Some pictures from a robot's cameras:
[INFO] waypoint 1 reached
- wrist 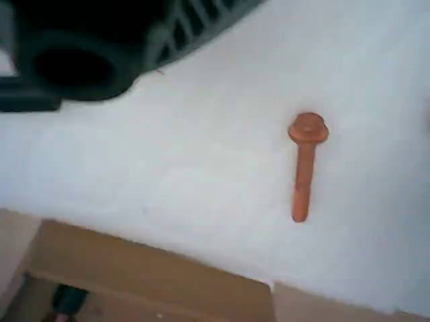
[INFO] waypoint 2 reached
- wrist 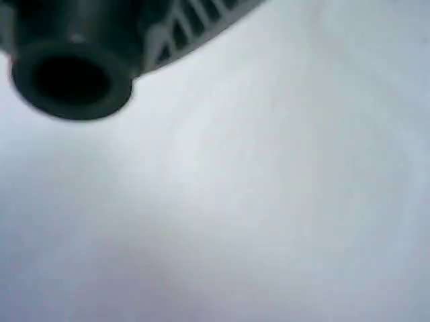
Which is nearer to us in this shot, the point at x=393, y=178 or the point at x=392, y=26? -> the point at x=392, y=26
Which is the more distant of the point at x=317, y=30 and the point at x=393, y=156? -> the point at x=393, y=156
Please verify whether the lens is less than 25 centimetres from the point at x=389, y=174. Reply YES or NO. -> YES
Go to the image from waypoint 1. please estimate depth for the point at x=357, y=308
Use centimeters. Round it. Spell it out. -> twenty-five centimetres
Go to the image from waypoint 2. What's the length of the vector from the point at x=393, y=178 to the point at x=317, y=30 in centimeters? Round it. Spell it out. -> nine centimetres
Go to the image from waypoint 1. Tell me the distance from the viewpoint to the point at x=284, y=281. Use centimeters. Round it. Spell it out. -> twenty-six centimetres
